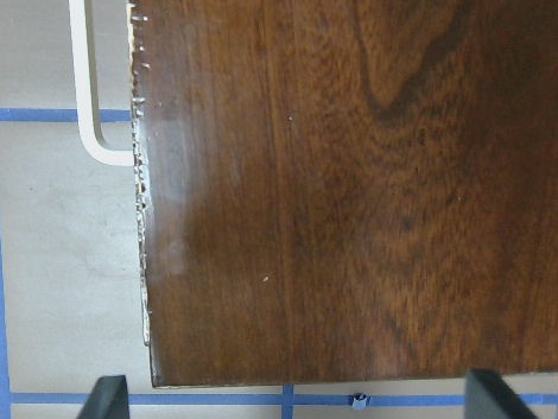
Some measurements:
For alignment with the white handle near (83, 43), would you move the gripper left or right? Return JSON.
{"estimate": "left"}
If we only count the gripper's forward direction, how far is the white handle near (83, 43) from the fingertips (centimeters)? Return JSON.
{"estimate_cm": 12.5}
